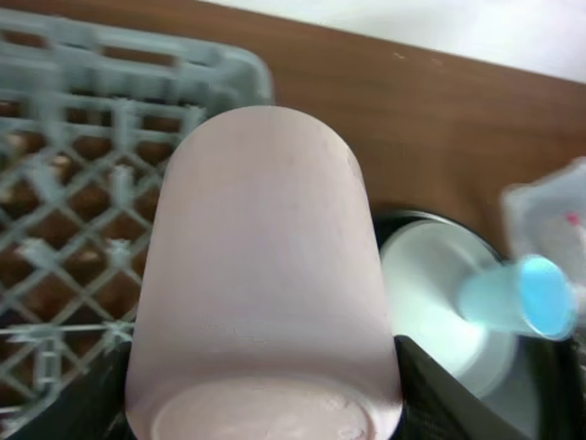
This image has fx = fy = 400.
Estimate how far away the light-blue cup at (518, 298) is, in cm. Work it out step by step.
True span ≈ 7.4 cm
Edges: (513, 332), (525, 257)
Span in pixels = √((525 - 513)² + (332 - 257)²) = 76 px
Depth = focal length · true span / span in pixels = 400 · 7.4 / 76 = 38.9 cm
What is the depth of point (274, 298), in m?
0.073
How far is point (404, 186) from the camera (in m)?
0.475
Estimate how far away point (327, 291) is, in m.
0.076
